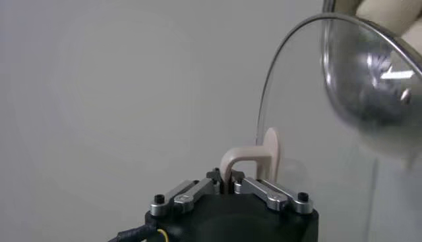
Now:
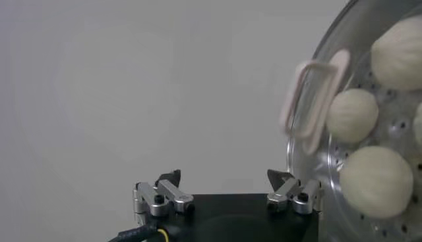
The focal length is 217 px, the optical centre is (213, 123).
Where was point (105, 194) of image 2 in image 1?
[150, 170]
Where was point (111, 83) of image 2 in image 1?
[134, 61]
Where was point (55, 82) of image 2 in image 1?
[85, 72]
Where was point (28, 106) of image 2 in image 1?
[66, 101]
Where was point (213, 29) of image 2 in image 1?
out of view
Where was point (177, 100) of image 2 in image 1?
[199, 63]
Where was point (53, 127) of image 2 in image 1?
[91, 116]
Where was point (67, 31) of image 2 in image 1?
[85, 22]
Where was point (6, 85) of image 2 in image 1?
[45, 85]
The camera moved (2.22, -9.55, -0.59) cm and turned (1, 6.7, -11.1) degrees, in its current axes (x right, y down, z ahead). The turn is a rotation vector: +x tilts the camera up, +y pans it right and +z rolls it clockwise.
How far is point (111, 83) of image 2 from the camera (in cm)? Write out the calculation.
Same point in image 1: (134, 61)
Lens distortion: small
Corrected for the turn = (134, 61) rotated by (-1, -6.7, 11.1) degrees = (119, 45)
Parallax in y = 45 - 83 = -38 px
Pixels from centre = 45 - 123 = -78 px
Depth = (focal length * move down - pixels from centre * move ahead) / parallax = (217 * (-9.55) - (-78) * (-0.59)) / (-38) = (-2072.35 - 46.02) / (-38) = -2118.37 / (-38) = 55.7 cm
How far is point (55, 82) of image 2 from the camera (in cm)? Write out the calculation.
Same point in image 1: (85, 72)
Lens distortion: small
Corrected for the turn = (85, 72) rotated by (-1, -6.7, 11.1) degrees = (62, 44)
Parallax in y = 44 - 82 = -38 px
Pixels from centre = 44 - 123 = -79 px
Depth = (focal length * move down - pixels from centre * move ahead) / parallax = (217 * (-9.55) - (-79) * (-0.59)) / (-38) = (-2072.35 - 46.61) / (-38) = -2118.96 / (-38) = 55.8 cm
